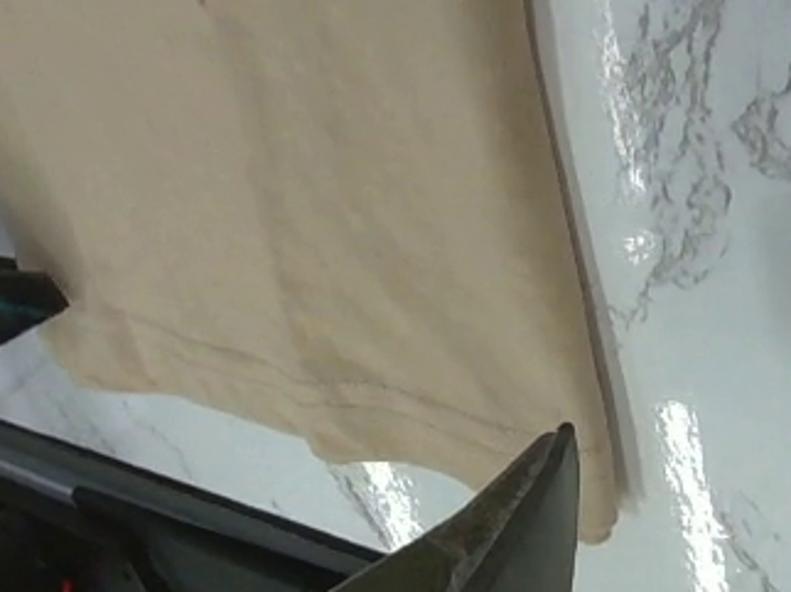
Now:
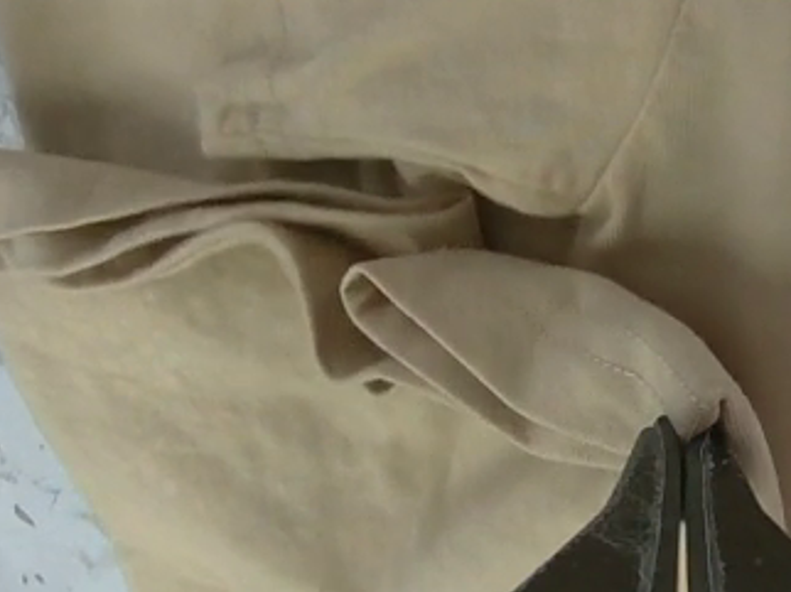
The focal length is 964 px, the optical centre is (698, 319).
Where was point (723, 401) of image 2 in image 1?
moved
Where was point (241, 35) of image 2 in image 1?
out of view
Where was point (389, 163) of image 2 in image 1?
out of view
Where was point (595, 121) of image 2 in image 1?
out of view
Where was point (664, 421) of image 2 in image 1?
moved
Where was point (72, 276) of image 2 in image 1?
out of view
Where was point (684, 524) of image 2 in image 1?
on the gripper
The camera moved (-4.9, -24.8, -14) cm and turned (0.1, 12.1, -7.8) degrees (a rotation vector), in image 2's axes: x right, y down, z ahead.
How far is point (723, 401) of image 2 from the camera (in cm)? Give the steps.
Same point in image 1: it moved, so can't triangulate
Depth ≈ 15.1 cm
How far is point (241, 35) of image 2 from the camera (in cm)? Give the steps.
Same point in image 1: out of view, so can't triangulate
Depth ≈ 20.2 cm
